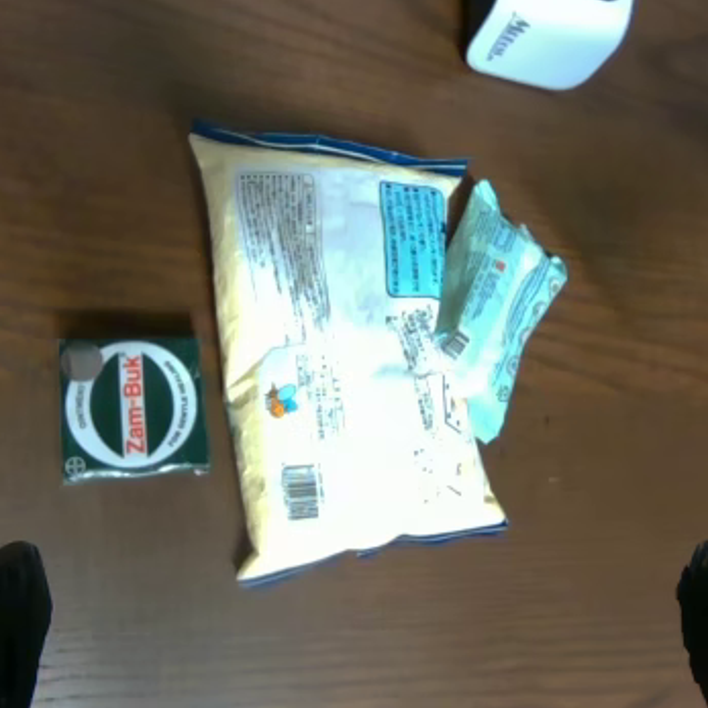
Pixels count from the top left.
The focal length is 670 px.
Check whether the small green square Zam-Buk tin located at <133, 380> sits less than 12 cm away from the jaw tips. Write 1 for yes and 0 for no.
0

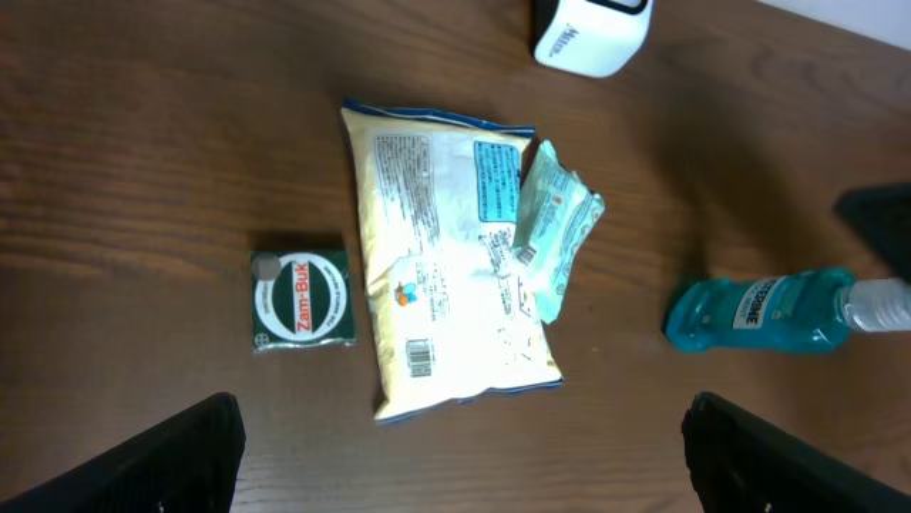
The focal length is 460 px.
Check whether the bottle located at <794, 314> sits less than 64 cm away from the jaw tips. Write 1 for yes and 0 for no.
1

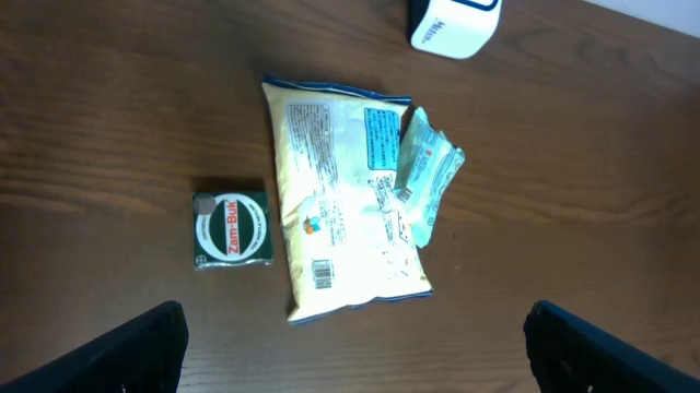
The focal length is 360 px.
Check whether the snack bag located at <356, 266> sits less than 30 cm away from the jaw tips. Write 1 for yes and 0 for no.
1

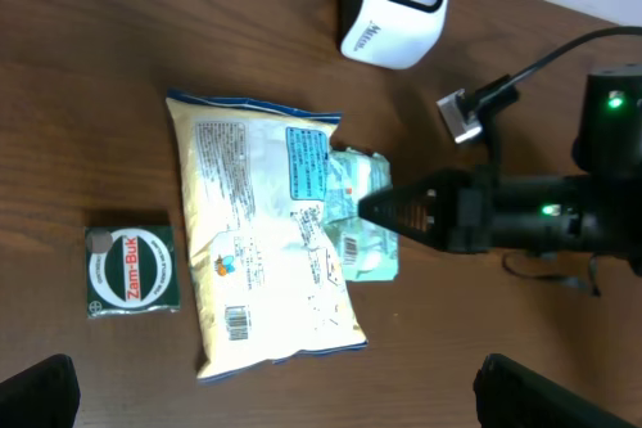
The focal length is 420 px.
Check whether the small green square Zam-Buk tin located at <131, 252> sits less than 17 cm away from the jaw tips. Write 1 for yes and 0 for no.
0

